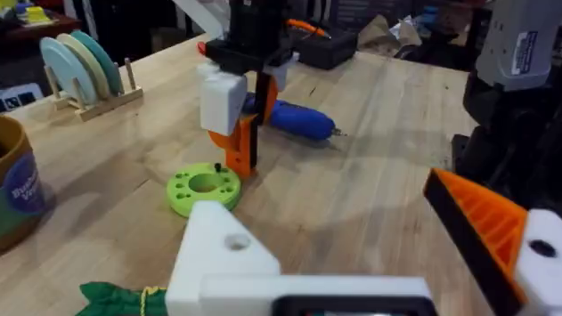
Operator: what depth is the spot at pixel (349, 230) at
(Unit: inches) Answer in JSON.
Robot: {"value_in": 14.9}
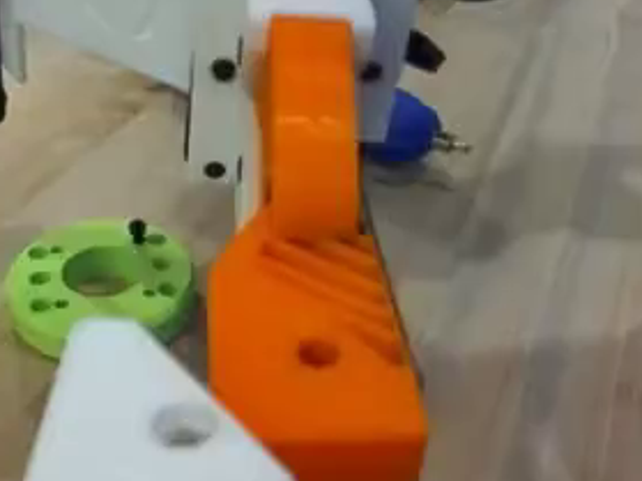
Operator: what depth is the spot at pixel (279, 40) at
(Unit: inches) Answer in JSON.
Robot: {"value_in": 7.5}
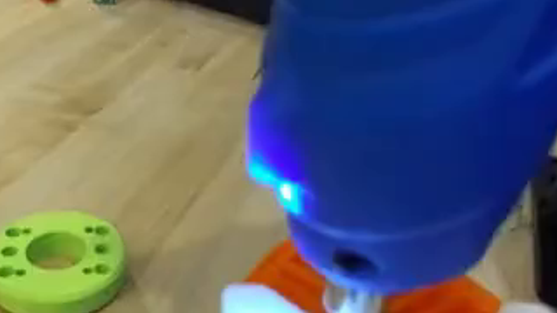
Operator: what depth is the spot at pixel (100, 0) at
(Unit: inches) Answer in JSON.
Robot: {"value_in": 33.0}
